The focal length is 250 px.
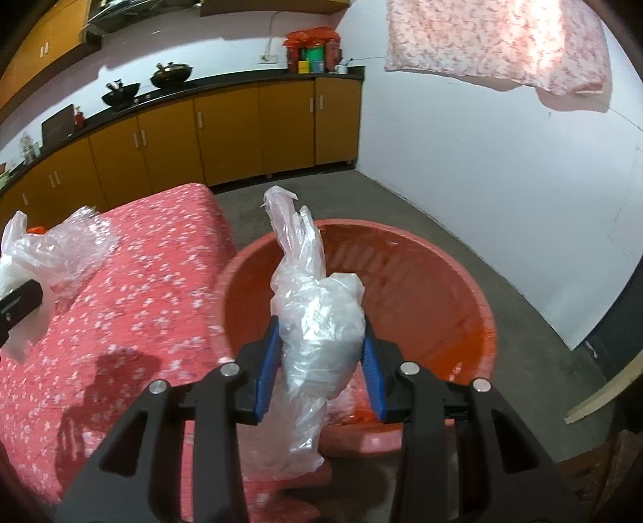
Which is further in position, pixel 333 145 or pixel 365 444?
pixel 333 145

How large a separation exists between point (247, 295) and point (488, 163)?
114.2cm

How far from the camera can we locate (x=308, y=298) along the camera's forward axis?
4.29 inches

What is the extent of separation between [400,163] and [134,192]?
5.809 ft

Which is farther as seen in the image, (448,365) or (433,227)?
(433,227)

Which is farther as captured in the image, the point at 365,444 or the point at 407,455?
the point at 365,444

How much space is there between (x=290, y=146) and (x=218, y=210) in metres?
1.292

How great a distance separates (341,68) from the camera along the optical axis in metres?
1.448

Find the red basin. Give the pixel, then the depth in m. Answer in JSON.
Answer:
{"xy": [462, 290], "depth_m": 0.247}

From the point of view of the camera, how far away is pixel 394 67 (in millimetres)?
1092

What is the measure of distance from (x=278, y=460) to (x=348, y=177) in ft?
6.090

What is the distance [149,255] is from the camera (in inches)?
10.68

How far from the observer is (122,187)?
1.189m

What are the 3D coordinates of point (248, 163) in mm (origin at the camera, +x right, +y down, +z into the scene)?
(-482, -677, 1530)

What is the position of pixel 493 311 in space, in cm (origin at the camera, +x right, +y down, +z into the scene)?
(70.1, 19.5, 80.4)

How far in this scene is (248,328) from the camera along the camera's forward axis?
0.243 m

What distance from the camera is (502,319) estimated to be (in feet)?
2.511

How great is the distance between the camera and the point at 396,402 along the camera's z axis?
2.55 inches
